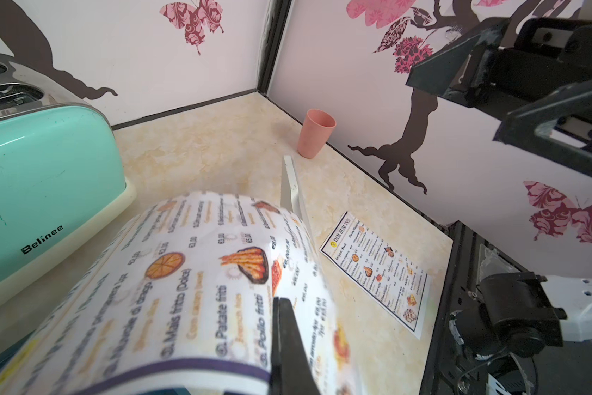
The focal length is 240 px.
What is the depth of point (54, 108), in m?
0.25
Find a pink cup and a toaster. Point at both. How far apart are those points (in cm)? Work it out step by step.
Pink cup: pixel (308, 143), depth ≈ 60.7 cm
Toaster: pixel (29, 185), depth ≈ 24.9 cm
Gap in the image plane ≈ 37.1 cm
Depth gap = 60.7 - 24.9 = 35.8 cm
Straight-line distance = √(gap in the image plane² + depth gap²) = √(37.1² + 35.8²) = 51.6 cm
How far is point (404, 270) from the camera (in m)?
0.49
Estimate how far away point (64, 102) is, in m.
0.27
